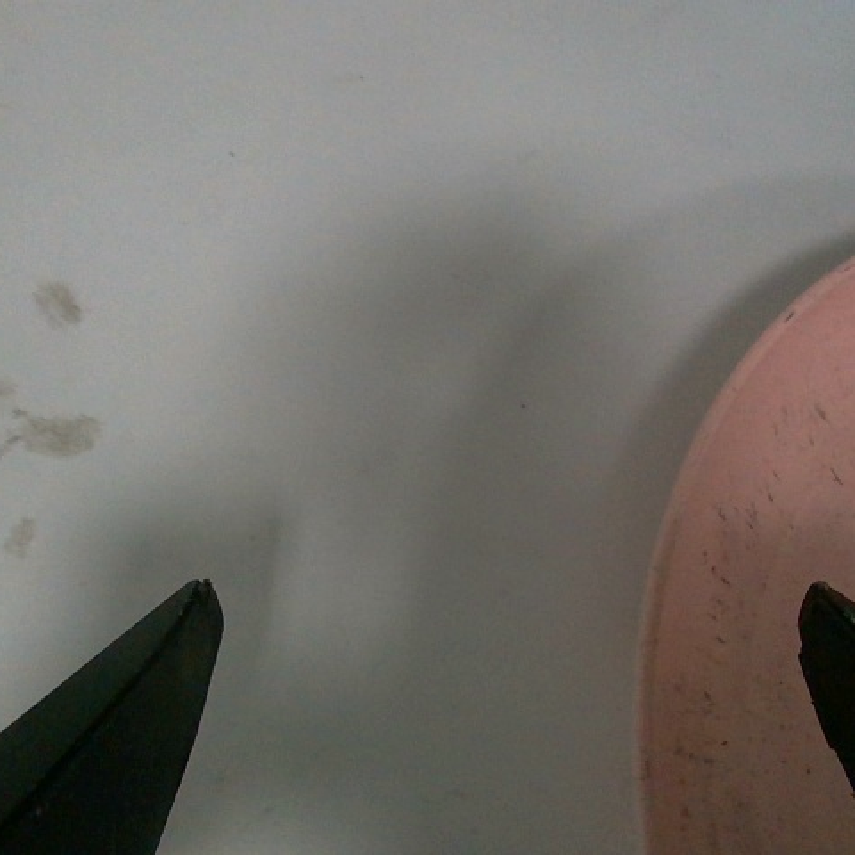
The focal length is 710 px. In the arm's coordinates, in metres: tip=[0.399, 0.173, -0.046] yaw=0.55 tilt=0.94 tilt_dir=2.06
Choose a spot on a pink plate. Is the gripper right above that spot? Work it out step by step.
Pink plate: pixel (845, 462)
Going straight down, the gripper lands at: (456, 629)
Offset right in the image ≈ 0.081 m
Offset up in the image ≈ 0.034 m
Image right, in the arm's axes = (cos(yaw), sin(yaw)) = (cos(0.55), sin(0.55)) = (0.853, 0.523)
Image up, in the arm's axes = (-sin(yaw), cos(yaw)) = (-0.523, 0.853)
Move = offset right × image right + offset up × image up = 0.081 × (0.853, 0.523) + 0.034 × (-0.523, 0.853) = (0.051, 0.071) m
Target = tip + move = (0.399, 0.173) + (0.051, 0.071) = (0.450, 0.244) m
Distance to move = √(0.051² + 0.071²) = 0.087 m
Lined up (within 0.02 m)? 0.087 ≥ 0.02, so no
